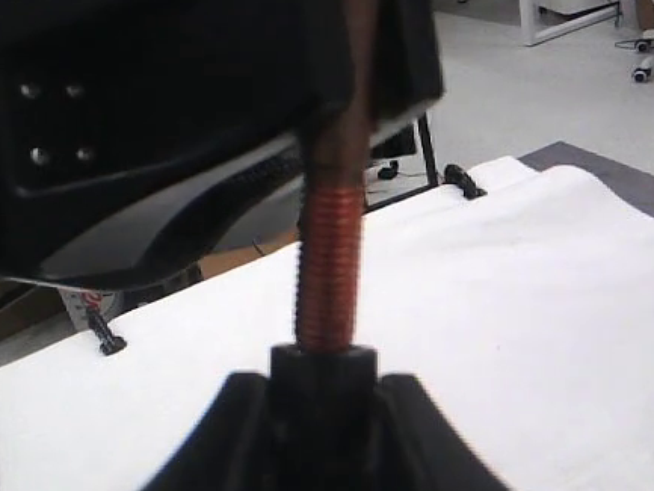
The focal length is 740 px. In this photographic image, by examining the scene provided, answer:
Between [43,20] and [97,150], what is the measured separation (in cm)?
2.4

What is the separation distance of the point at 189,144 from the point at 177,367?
55.3cm

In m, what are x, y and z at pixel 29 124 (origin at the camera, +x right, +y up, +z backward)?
(-0.054, 0.022, -0.133)

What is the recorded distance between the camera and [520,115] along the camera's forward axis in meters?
3.025

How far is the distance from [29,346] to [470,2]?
12.171 feet

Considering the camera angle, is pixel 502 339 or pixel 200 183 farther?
pixel 502 339

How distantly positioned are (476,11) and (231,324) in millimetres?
4341

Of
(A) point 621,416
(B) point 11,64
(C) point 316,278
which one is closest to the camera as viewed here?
(C) point 316,278

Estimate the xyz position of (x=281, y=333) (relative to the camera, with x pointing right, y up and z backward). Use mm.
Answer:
(-40, -78, -657)

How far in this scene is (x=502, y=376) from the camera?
0.547 m

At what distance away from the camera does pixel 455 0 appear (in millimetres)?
4999

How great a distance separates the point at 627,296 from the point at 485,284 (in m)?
0.116

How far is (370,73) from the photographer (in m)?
0.101

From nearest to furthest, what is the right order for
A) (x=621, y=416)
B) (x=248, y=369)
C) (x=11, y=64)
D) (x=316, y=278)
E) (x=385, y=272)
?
(x=316, y=278)
(x=11, y=64)
(x=621, y=416)
(x=248, y=369)
(x=385, y=272)

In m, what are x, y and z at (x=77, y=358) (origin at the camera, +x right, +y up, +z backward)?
(-0.232, -0.105, -0.693)

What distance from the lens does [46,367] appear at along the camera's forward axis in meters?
0.691

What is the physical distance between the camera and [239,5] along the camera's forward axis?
0.344 ft

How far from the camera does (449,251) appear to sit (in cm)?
71.1

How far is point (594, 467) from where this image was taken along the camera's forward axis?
1.511 feet

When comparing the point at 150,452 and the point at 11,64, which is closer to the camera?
the point at 11,64

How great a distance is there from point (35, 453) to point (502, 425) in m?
0.360

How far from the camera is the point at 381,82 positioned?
0.103 meters

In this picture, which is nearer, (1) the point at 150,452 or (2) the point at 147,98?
(2) the point at 147,98
